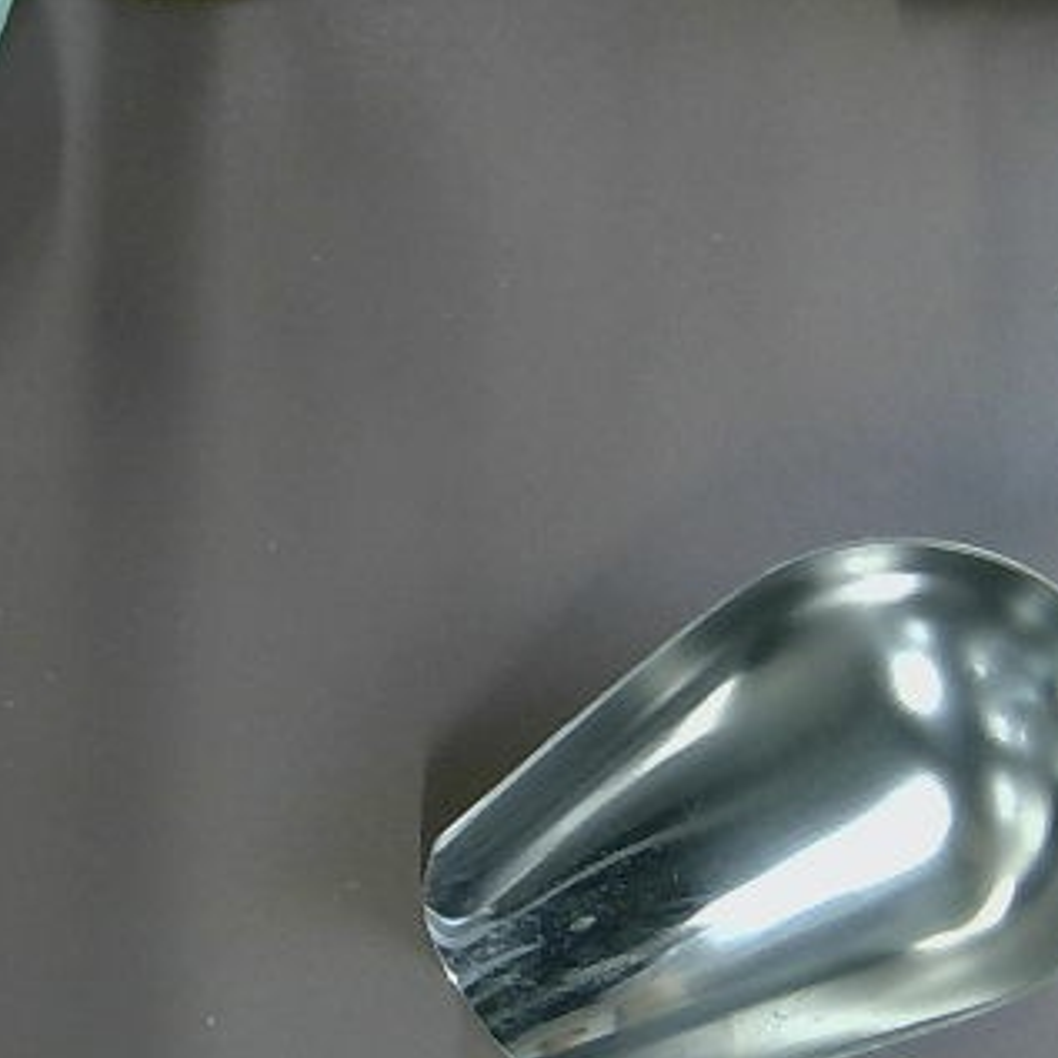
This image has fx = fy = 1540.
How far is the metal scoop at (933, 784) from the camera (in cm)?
30.7
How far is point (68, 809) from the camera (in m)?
0.344
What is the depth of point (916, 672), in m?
0.311
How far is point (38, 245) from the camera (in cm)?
34.4
